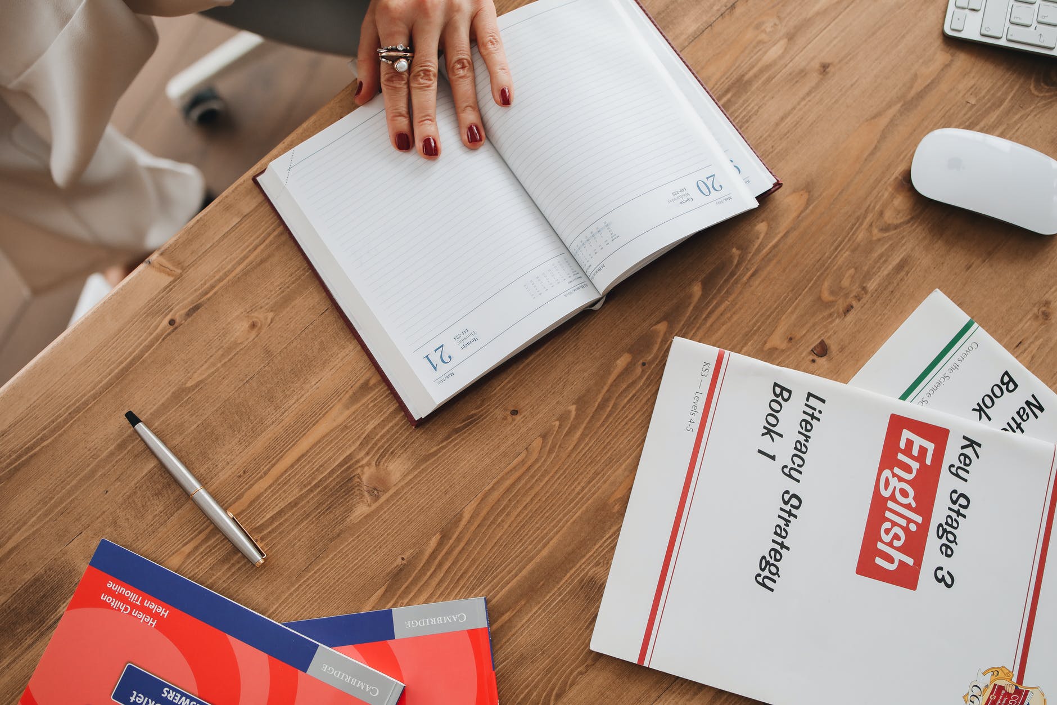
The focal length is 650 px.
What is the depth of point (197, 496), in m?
0.567
